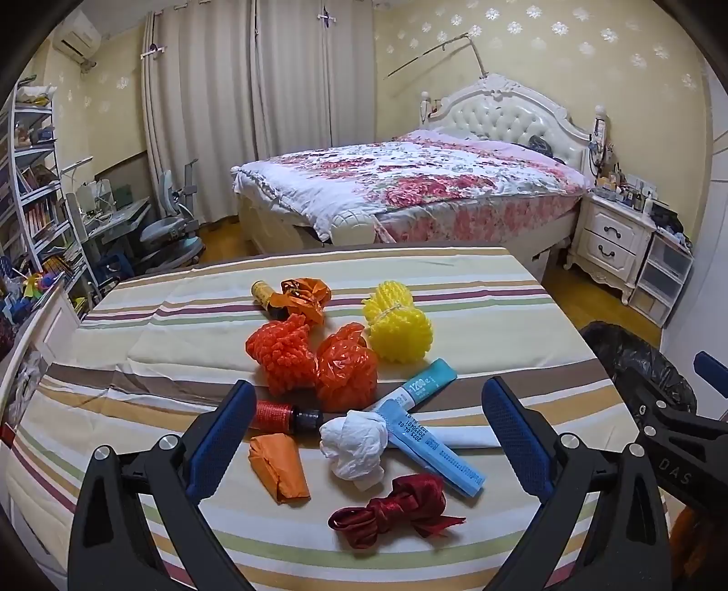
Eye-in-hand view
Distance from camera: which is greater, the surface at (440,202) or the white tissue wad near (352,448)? The surface at (440,202) is the more distant one.
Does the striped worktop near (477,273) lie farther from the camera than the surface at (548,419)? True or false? true
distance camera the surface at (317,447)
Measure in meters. That's 0.181 meters.
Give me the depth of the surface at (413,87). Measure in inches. It's 93.8 inches away.
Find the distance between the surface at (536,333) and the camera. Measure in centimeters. Roughly 25.6 centimeters.
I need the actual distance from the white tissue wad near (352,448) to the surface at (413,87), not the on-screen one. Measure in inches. approx 133.9 inches
